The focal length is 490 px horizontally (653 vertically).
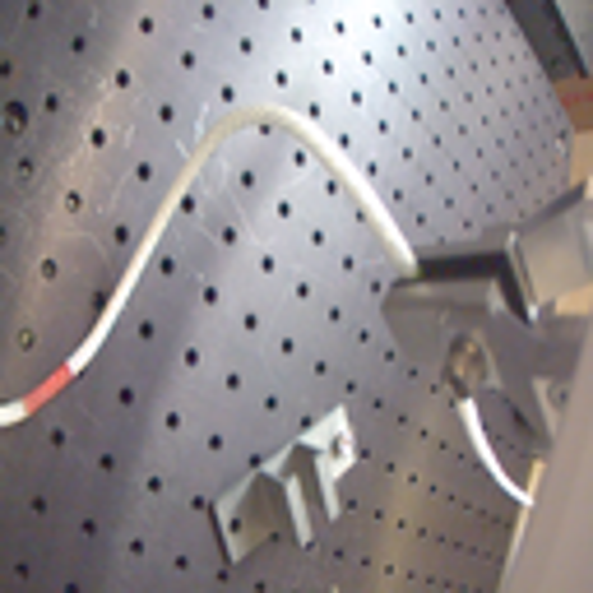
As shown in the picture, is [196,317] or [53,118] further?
[196,317]

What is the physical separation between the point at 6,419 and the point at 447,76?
342mm

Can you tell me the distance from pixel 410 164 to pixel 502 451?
8.52 inches

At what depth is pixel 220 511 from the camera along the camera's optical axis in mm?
241

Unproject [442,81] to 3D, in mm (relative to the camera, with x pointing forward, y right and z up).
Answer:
(352, 109, 127)

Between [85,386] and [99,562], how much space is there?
0.213 feet

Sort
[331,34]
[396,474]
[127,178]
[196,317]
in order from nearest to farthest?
[127,178]
[196,317]
[331,34]
[396,474]

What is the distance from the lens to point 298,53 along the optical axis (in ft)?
0.896

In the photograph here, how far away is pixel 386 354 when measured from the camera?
33.0cm

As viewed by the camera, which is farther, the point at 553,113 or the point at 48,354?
the point at 553,113

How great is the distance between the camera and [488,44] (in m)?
0.393

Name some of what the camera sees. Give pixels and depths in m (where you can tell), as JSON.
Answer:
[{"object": "fixture", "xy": [289, 493], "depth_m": 0.235}, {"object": "arching cable", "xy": [210, 136]}]

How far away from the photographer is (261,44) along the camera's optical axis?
25.9cm

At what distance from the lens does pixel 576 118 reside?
91.9 centimetres

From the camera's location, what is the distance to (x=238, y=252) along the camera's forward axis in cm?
25.2

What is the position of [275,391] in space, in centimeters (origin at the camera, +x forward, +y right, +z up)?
(26.6, -1.4, -3.8)

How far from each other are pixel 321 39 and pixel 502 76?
0.215 metres

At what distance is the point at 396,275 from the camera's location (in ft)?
1.048
